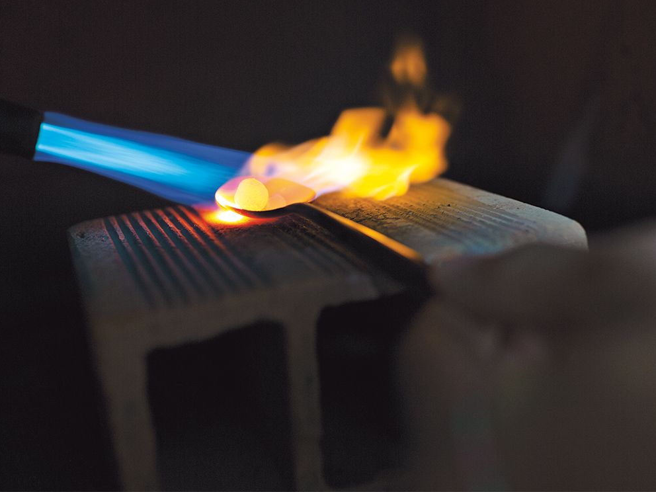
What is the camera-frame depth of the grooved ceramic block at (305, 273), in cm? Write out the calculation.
Opposite edges: (81, 296), (585, 240)
True size parallel to the image plane ≈ 18.9 cm
Size in the image = √((585 - 81)² + (296 - 240)²) = 507 px
Focal length ≈ 1040 px
Depth = focal length · true size / size in the image = 1040 · 18.9 / 507 = 38.8 cm
